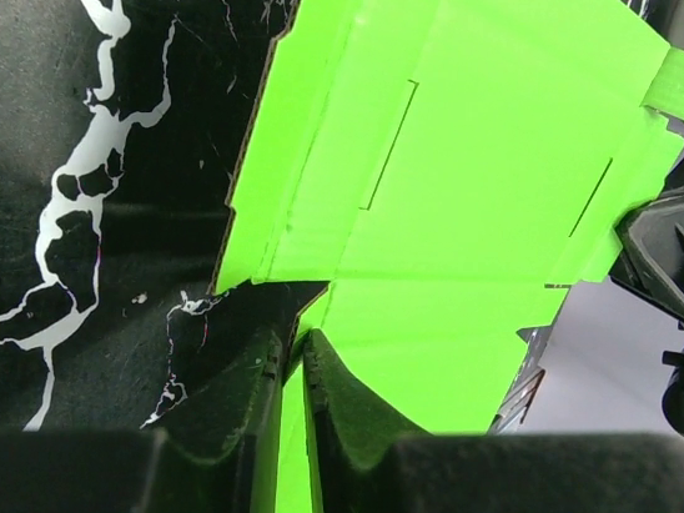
The camera is separated from pixel column 365, row 328 by 6.8 inches.
In the real scene, pixel column 68, row 106 and pixel column 569, row 20 are separated by 5.5 inches, point to point.
For pixel column 573, row 39 versus pixel column 49, row 181, the deeper object is pixel column 573, row 39.
Measured from the camera, pixel column 68, row 106 is 4.2 inches away.
